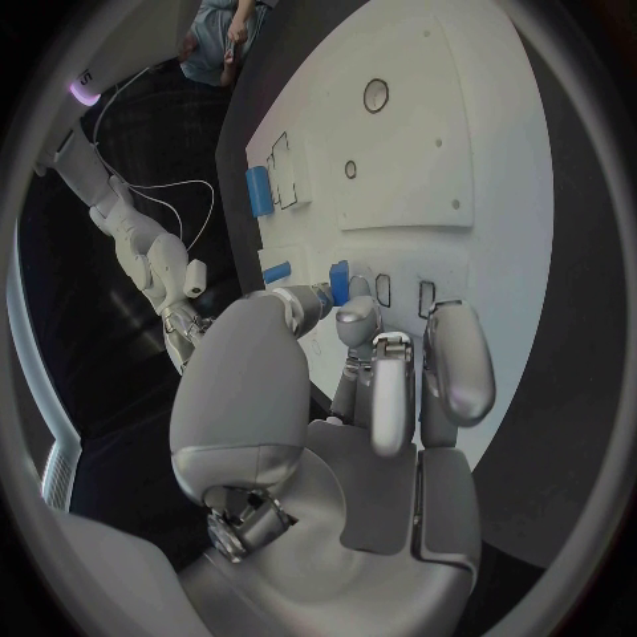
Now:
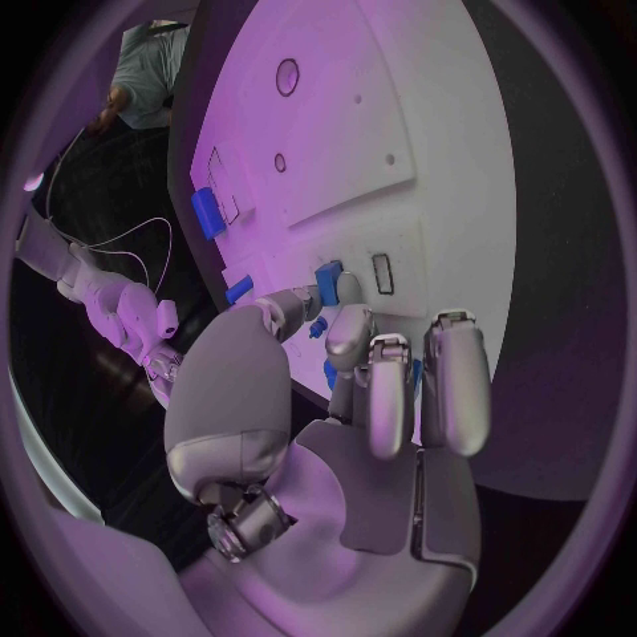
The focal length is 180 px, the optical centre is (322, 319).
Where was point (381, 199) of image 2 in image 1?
[438, 235]
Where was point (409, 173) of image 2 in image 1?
[469, 221]
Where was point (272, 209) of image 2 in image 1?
[330, 208]
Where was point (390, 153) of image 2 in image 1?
[457, 199]
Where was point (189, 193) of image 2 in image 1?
[242, 167]
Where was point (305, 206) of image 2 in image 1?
[367, 217]
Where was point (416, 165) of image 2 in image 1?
[474, 215]
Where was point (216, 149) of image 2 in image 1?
[286, 134]
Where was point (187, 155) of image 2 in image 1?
[247, 131]
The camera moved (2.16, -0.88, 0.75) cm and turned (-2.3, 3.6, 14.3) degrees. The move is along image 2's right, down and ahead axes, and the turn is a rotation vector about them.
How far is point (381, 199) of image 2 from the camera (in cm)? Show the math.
Match in image 1: (438, 235)
Lens distortion: too large to triangulate
Estimated depth ≈ 9.4 cm
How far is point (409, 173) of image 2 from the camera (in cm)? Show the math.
Match in image 1: (469, 221)
Lens distortion: too large to triangulate
Estimated depth ≈ 7.3 cm
